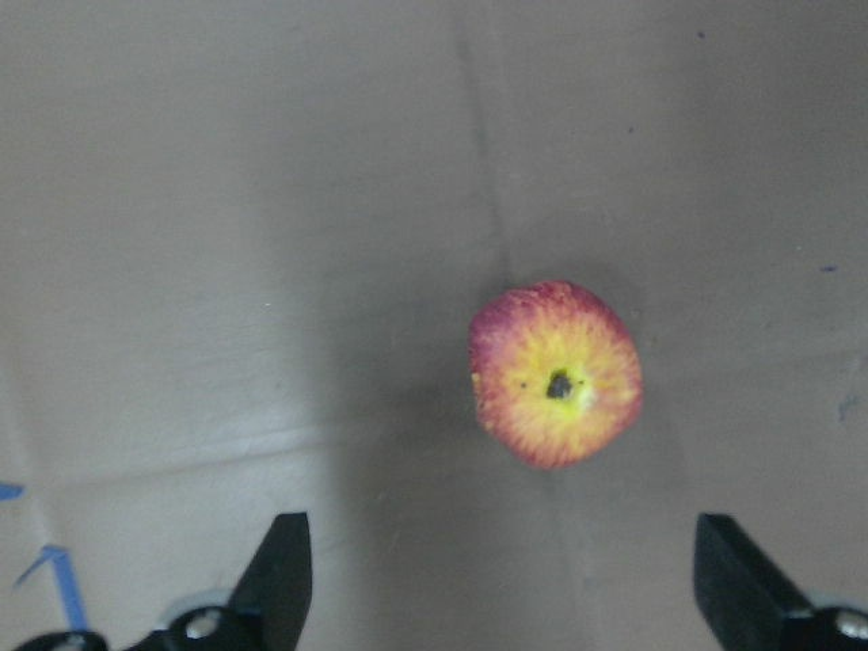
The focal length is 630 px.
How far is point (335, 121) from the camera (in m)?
0.329
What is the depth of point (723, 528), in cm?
13.7
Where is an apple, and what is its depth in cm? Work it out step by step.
Pixel: (556, 373)
Opposite edges: (540, 282), (570, 463)
Span in the image = √((570 - 540)² + (463 - 282)²) = 183 px
Actual span ≈ 8.1 cm
Depth = focal length · actual span / span in the image = 630 · 8.1 / 183 = 27.9 cm
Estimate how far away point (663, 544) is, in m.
0.344
